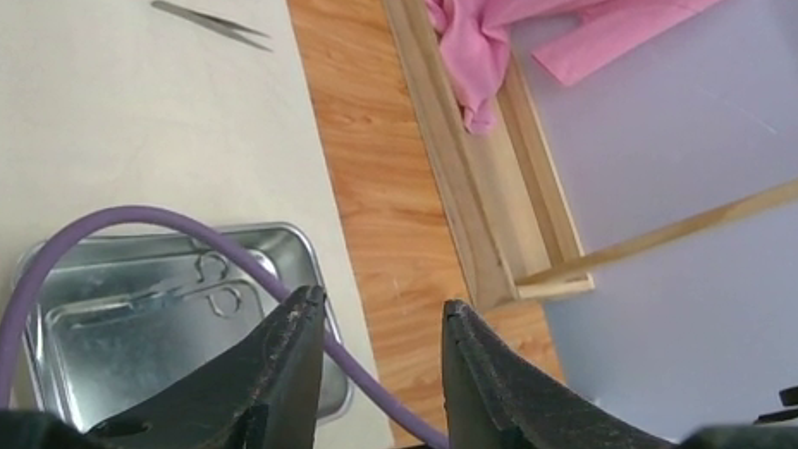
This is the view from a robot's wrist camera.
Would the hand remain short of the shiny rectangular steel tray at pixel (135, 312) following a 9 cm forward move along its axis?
Yes

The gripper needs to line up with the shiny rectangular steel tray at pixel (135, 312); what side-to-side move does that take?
Close to 18 cm left.

